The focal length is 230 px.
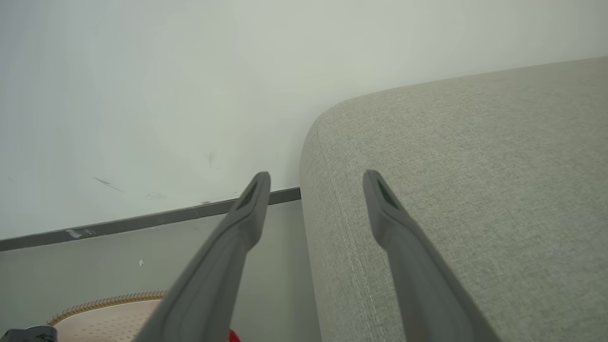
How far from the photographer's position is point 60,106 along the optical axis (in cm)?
40.2

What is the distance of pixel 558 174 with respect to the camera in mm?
162

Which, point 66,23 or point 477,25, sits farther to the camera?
point 477,25

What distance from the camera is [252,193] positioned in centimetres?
9.2

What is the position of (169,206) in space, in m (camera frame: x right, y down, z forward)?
(-0.354, 0.097, 0.608)

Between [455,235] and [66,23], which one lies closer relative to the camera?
[455,235]

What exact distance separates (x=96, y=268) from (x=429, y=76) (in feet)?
2.871

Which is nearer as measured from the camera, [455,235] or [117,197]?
[455,235]

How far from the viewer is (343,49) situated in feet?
1.308

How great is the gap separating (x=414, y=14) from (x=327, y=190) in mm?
342

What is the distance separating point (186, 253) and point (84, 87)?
0.400 metres

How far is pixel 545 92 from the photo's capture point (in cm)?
23.9

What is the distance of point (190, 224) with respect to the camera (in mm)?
630

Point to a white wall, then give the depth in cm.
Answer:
(142, 95), 41.0 cm

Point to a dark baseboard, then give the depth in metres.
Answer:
(142, 221), 0.625 metres

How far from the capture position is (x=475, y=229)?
15.0 centimetres

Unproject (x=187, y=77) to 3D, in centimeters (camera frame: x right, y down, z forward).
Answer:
(-20.2, -15.9, 40.0)

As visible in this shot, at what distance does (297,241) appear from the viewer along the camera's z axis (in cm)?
55.8

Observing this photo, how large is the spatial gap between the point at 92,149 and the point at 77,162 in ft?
0.190

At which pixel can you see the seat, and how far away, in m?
(474, 190), 0.169 m
